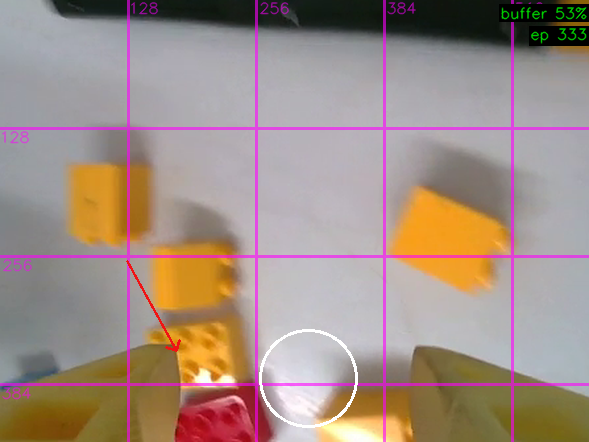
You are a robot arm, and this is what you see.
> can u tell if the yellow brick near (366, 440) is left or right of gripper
right
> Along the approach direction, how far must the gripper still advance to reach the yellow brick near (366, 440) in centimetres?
8.1
